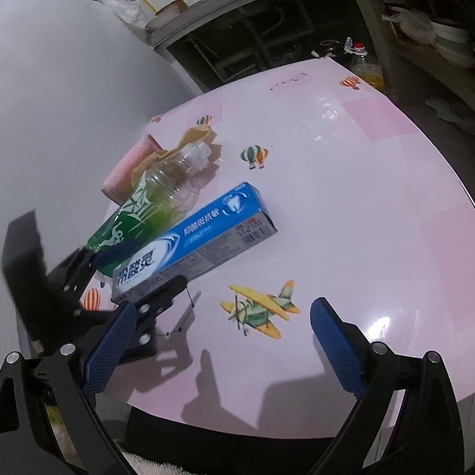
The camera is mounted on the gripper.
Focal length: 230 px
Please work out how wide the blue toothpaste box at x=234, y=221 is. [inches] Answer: I'd say 2.3 inches.
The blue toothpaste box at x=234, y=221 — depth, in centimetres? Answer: 19.5 centimetres.
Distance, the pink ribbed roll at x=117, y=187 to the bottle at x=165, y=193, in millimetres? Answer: The distance is about 78 millimetres.
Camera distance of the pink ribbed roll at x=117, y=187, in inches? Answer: I'd estimate 11.2 inches.
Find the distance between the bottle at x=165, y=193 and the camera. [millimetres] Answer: Around 271 millimetres.
